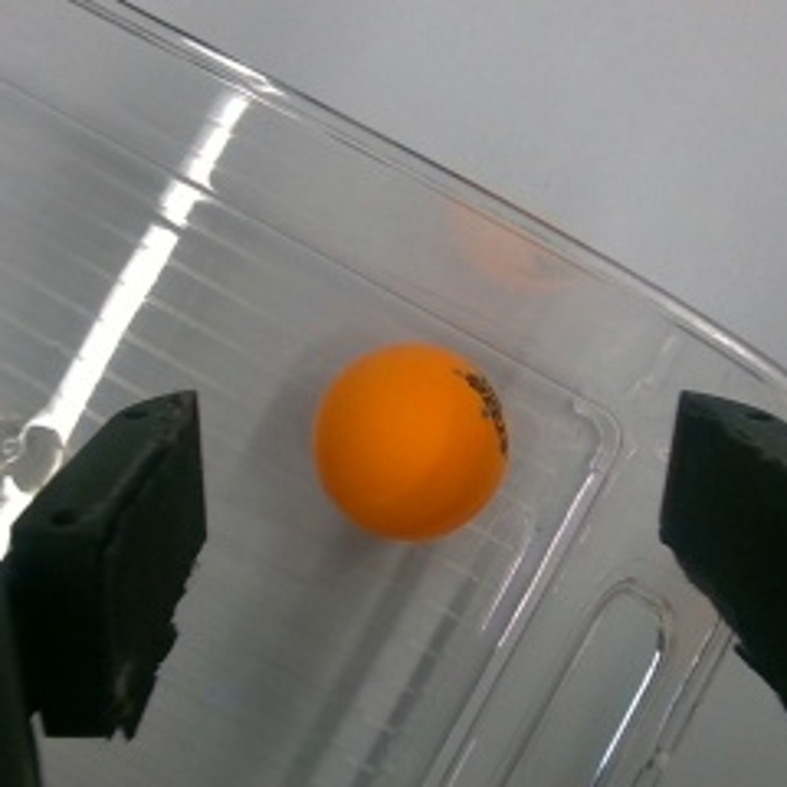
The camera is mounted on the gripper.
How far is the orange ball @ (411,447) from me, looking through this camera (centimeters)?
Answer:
13.5cm
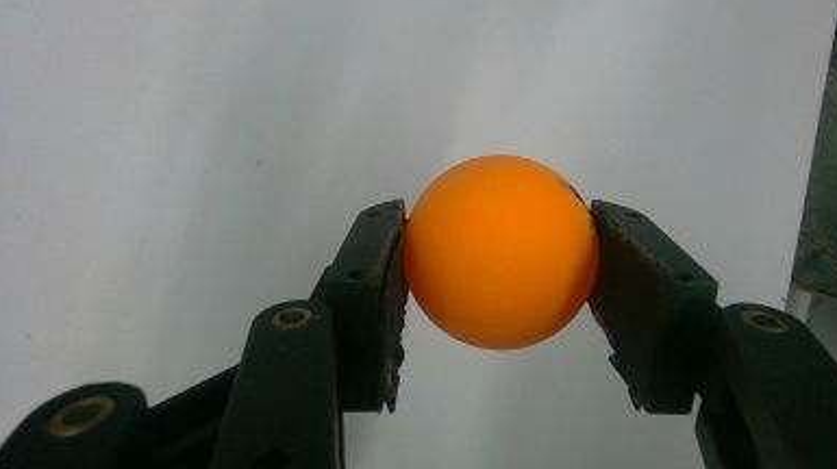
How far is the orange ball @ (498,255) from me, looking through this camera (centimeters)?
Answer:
7.6cm
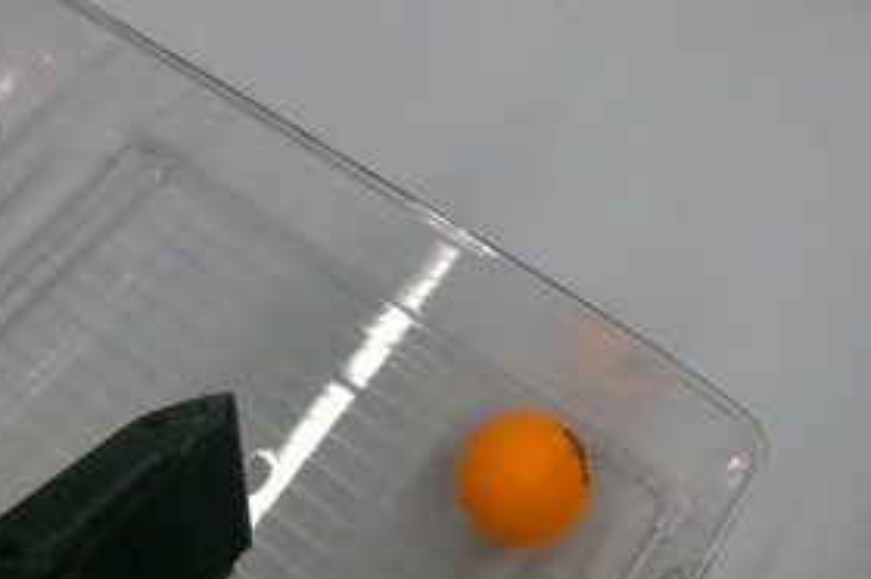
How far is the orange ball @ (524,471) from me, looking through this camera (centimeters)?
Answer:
18.9cm
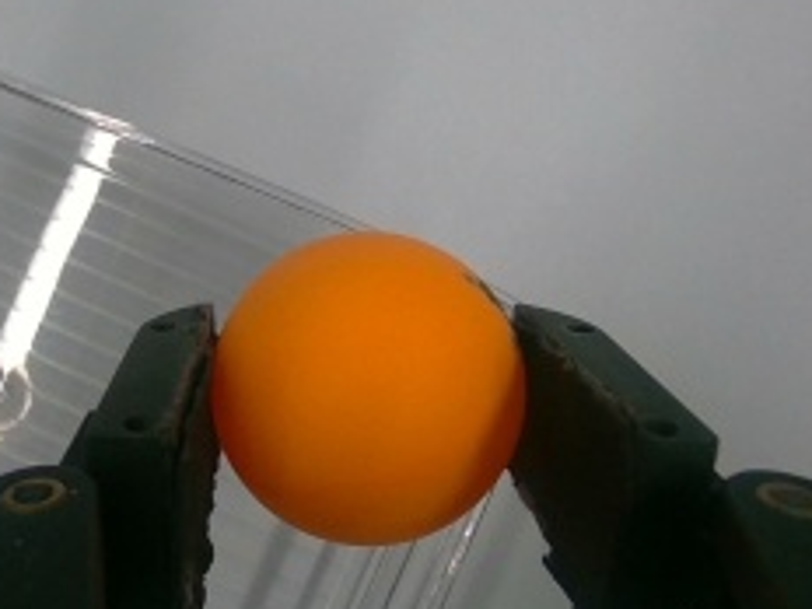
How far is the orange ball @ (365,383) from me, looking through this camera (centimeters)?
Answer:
7.7cm
